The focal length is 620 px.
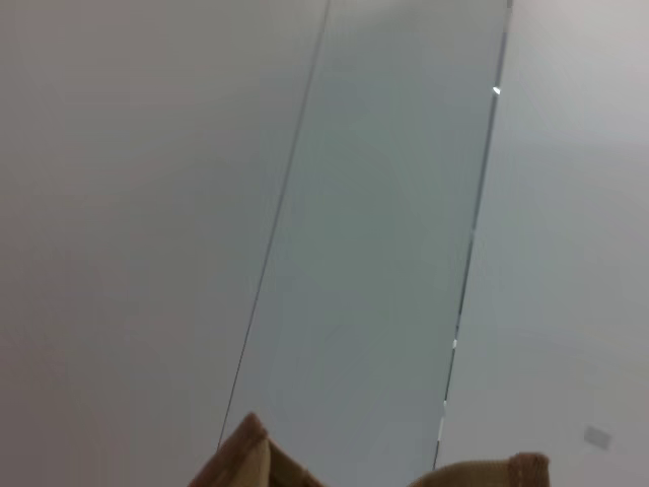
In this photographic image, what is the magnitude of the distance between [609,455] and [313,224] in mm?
448

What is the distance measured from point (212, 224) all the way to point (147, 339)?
0.12m

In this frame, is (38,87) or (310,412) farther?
(310,412)

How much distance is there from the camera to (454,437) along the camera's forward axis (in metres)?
0.85

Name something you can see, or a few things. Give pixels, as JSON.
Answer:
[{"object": "bag", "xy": [242, 457]}]

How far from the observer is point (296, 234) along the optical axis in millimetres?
651

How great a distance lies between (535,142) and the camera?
0.95 metres

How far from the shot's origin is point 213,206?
562mm

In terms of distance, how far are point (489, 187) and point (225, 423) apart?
0.59 metres

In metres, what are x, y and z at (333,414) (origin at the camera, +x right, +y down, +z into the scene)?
(0.017, 0.188, 0.691)

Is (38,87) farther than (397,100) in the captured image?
No

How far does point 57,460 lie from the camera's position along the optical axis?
442 mm

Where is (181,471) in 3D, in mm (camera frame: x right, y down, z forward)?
(-115, 190, 526)

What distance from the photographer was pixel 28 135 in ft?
1.42

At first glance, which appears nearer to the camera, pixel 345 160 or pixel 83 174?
pixel 83 174

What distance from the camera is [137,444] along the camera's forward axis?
49.5 cm

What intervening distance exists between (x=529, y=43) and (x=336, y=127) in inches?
19.53

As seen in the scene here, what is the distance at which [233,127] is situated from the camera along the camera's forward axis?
0.58 m
